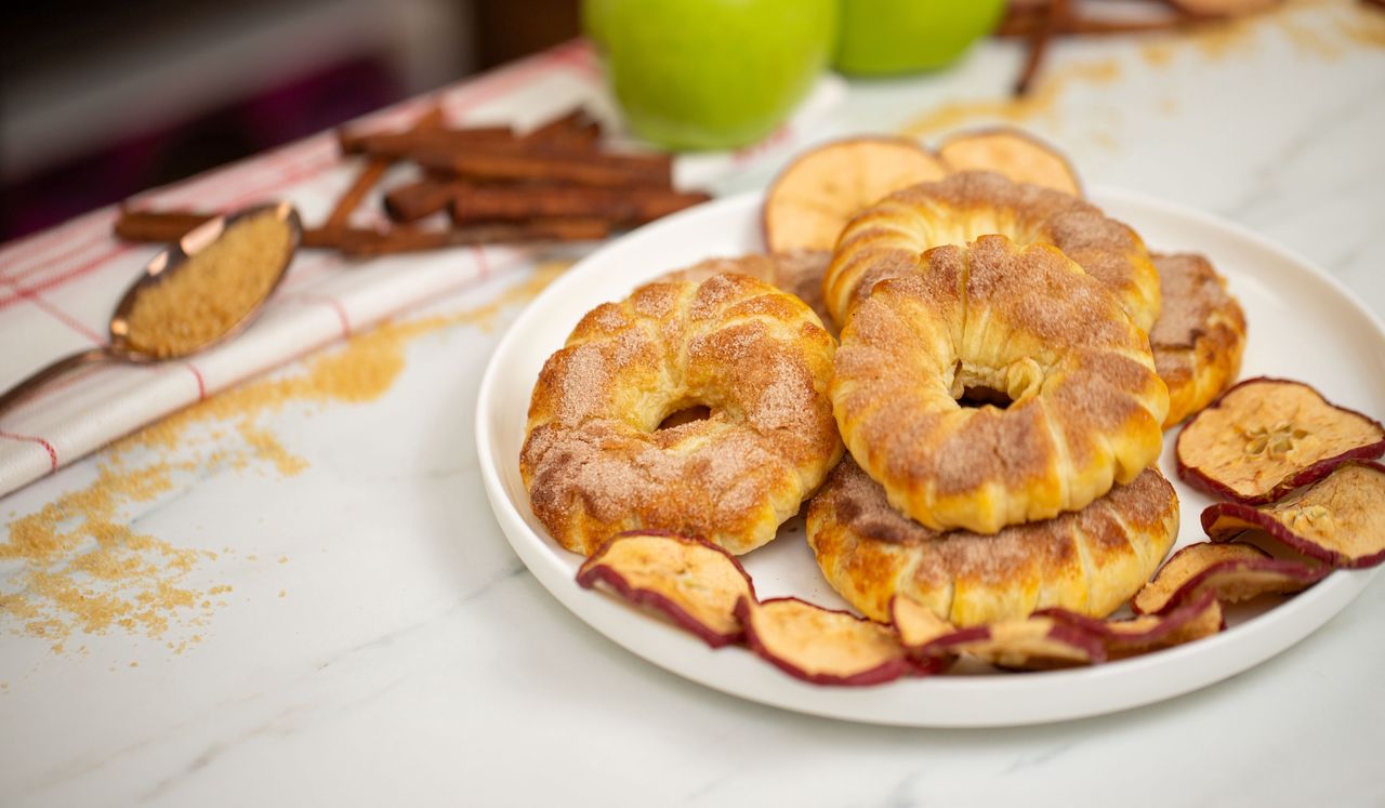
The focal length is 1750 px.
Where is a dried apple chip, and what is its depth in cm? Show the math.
Location: (840, 188)
Edge pixels: (765, 226), (923, 147)
Size in the image = √((923 - 765)² + (226 - 147)²) = 177 px
Actual size ≈ 5.7 cm
Distance from the camera = focal length × actual size / size in the image = 1750 × 5.7 / 177 = 56.4 cm
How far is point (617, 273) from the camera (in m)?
0.556
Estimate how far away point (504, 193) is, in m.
0.604
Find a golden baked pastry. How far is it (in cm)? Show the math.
Location: (996, 560)
Edge pixels: (814, 553), (1168, 550)
Size in the image = √((1168 - 814)² + (553 - 550)²) = 354 px
Actual size ≈ 8.6 cm
Distance from the camera = focal length × actual size / size in the image = 1750 × 8.6 / 354 = 42.5 cm
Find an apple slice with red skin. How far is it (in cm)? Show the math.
Location: (1222, 575)
Edge pixels: (1131, 598), (1329, 568)
Size in the image = √((1329 - 1131)² + (598 - 568)²) = 200 px
Actual size ≈ 4.8 cm
Distance from the camera = focal length × actual size / size in the image = 1750 × 4.8 / 200 = 42.0 cm
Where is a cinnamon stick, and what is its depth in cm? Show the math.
Location: (567, 203)
Edge pixels: (453, 203), (706, 201)
Size in the image = √((706 - 453)² + (203 - 201)²) = 253 px
Actual size ≈ 8.7 cm
Distance from the camera = focal length × actual size / size in the image = 1750 × 8.7 / 253 = 60.2 cm
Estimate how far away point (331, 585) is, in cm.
46.8
